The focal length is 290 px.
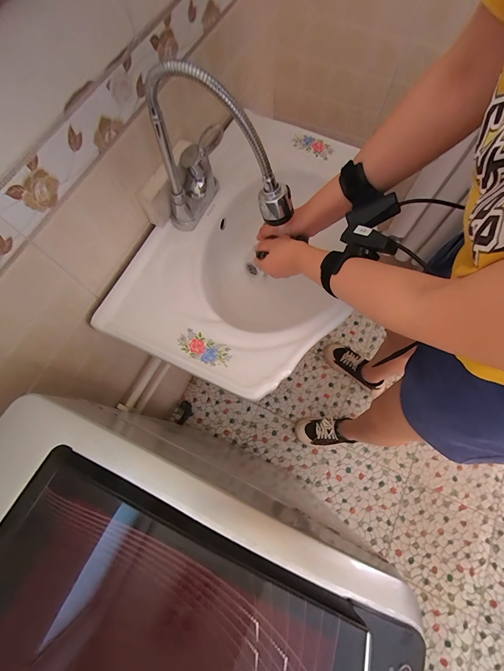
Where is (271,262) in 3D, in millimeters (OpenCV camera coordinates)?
(34, -128, 506)

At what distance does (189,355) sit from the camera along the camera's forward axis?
1.621 feet

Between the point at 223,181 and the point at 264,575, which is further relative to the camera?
the point at 223,181

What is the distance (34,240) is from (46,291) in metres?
0.088

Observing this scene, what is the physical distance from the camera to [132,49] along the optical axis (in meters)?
0.389

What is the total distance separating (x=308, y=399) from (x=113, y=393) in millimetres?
747

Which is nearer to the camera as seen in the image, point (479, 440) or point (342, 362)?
point (479, 440)

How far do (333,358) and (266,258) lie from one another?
81.7cm

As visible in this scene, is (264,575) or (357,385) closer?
(264,575)

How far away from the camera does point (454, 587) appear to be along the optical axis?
0.946 metres

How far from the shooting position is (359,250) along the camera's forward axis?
1.254 feet

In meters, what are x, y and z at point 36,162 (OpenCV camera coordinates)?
(-0.259, -0.208, 0.349)

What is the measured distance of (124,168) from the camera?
0.469m

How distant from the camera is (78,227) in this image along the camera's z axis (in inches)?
17.26

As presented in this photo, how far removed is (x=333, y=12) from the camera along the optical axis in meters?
0.615

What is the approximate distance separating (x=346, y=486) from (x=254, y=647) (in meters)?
0.959

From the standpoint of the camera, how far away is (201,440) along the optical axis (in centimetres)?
112.6

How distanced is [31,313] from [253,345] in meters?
0.342

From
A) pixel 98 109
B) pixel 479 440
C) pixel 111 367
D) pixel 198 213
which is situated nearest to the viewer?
pixel 98 109

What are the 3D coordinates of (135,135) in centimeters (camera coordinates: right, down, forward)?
(-18.5, -31.7, 46.0)

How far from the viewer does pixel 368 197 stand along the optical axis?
0.416 m

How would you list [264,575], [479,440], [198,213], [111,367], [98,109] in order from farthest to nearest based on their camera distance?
[111,367], [198,213], [479,440], [98,109], [264,575]

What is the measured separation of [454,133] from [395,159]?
0.064 metres
